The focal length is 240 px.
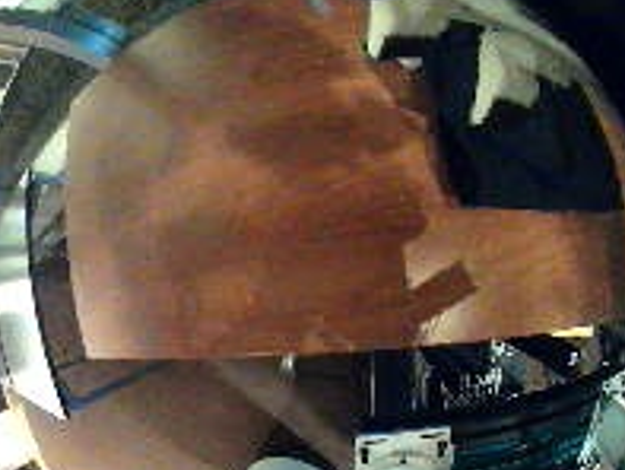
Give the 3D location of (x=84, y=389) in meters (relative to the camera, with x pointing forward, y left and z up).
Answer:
(1.107, 1.939, -1.150)

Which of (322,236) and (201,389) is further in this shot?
(201,389)

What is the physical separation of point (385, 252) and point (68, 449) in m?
4.08

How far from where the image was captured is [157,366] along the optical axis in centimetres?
72.4

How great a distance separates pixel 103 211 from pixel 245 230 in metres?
0.26

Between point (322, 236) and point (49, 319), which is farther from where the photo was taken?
point (49, 319)

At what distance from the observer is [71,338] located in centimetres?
125.5

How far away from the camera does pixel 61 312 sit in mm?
1295

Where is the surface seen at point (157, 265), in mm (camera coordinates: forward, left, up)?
(264, 196, -27)

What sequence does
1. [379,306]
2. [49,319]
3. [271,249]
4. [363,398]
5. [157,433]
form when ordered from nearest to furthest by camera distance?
[379,306], [271,249], [363,398], [157,433], [49,319]

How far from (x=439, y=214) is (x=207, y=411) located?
53.40 inches

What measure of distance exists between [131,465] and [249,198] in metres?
2.42

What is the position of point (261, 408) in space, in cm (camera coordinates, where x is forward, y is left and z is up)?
(90.6, 21.6, -81.2)

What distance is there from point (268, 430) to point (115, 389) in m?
0.77

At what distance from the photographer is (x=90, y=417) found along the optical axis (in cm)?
106.4

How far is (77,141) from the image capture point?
1.143 ft

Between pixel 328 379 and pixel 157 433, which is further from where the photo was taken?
pixel 157 433

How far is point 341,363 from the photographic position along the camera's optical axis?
2.940 feet

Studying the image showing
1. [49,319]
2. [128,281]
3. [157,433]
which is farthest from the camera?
[49,319]

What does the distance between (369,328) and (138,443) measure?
204.7 centimetres

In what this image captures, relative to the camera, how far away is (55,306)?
4.284ft

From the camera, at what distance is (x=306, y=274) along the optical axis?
23.2 centimetres

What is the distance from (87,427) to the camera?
105.6 cm
